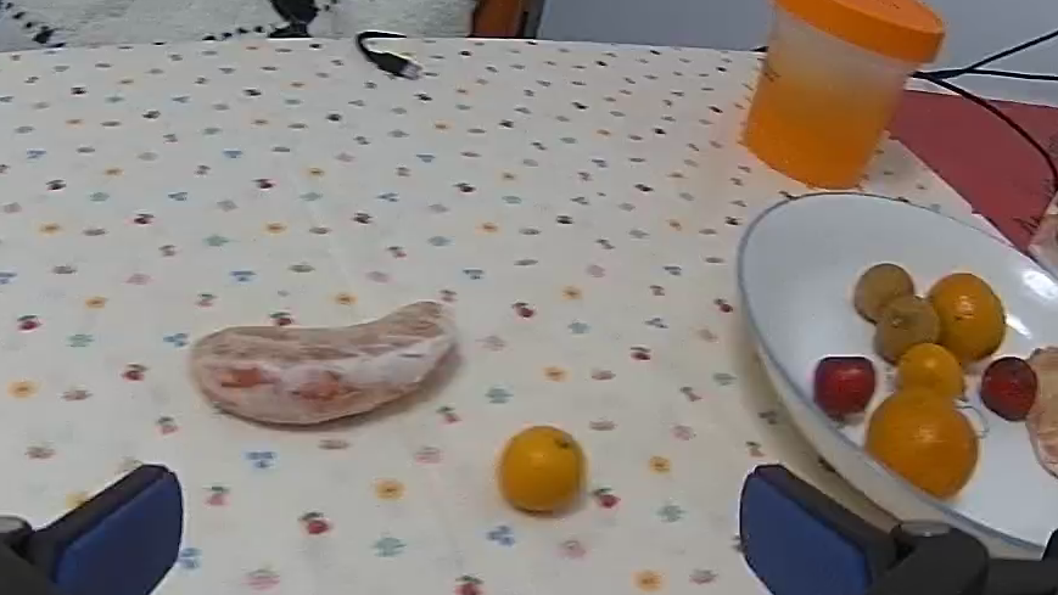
Does a push to the left in the image carry the orange-lidded jar toward or away from the small orange at (543, 469)? -> toward
If you index the photo as a matrix with rows counted from the top, does the orange-lidded jar sit in a later row than the large orange at (923, 441)? -> no
Looking from the camera, should the label 'the orange-lidded jar is on the right of the small orange at (543, 469)' be rejected? -> no
Does reaching the orange-lidded jar with the camera take a longer move than reaching the large orange at (923, 441)? -> yes
